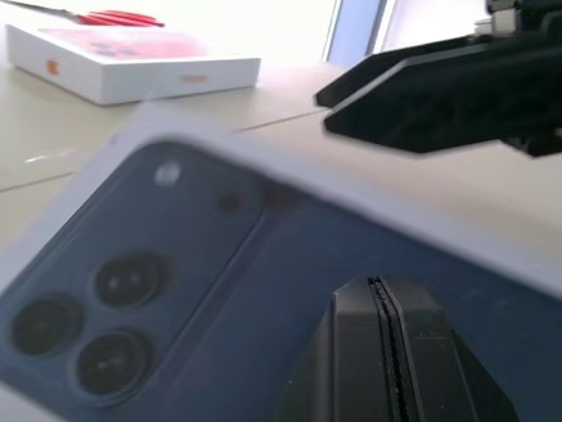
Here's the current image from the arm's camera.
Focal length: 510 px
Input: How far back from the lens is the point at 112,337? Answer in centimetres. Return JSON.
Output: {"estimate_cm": 12.0}
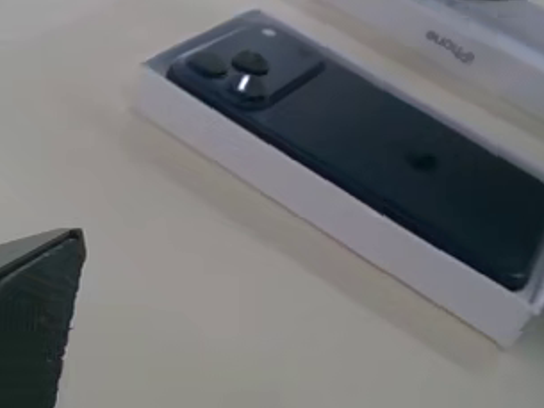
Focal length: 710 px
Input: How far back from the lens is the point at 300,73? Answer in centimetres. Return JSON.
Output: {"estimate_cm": 28.5}
